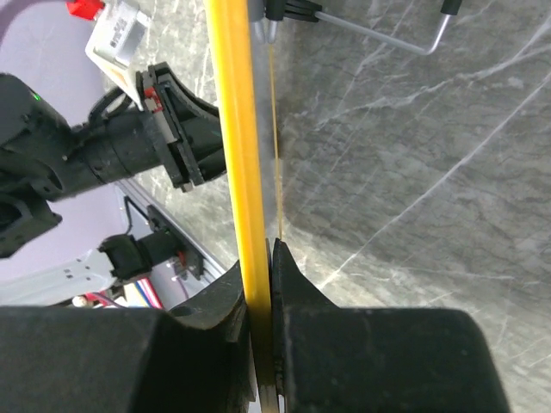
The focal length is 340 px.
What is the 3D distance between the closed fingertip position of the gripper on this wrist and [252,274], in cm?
6.4

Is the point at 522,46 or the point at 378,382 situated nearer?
the point at 378,382

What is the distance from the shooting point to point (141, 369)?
0.100 ft

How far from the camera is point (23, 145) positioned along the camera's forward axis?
22.8 centimetres

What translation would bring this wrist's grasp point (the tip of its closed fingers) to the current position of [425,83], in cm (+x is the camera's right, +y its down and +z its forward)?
(10.6, -10.4, 8.7)

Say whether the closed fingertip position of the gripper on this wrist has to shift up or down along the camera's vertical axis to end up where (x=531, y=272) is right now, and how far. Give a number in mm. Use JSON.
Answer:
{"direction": "down", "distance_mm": 28}

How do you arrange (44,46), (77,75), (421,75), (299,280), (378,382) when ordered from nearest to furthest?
(378,382) < (299,280) < (421,75) < (44,46) < (77,75)

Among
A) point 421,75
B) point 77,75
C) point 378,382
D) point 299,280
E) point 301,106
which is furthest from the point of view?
point 77,75

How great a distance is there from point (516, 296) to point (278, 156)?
0.25 metres

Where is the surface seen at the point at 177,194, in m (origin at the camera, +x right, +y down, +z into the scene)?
(-0.188, -0.020, 0.611)

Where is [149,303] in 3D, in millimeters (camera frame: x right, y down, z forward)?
(-345, 256, 877)

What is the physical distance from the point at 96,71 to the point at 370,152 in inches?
25.73

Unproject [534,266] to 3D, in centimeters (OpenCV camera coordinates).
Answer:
(17.1, 4.2, 22.7)

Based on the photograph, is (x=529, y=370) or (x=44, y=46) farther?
(x=44, y=46)

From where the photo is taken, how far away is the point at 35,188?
0.28 meters

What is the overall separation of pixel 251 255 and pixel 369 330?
0.05 metres

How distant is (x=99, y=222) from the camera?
35.22 inches

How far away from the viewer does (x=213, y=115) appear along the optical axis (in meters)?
0.31

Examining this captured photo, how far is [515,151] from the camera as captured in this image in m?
0.21

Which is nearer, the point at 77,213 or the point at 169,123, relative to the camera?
the point at 169,123

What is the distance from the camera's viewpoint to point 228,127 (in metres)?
0.07

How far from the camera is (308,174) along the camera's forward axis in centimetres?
35.1

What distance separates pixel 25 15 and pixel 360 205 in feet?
2.19

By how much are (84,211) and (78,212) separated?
0.049 ft

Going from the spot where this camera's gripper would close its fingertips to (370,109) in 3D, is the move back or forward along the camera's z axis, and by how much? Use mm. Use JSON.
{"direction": "forward", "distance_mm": 125}

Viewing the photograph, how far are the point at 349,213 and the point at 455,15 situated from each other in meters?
0.18

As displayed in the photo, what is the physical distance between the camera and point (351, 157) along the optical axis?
0.30 metres
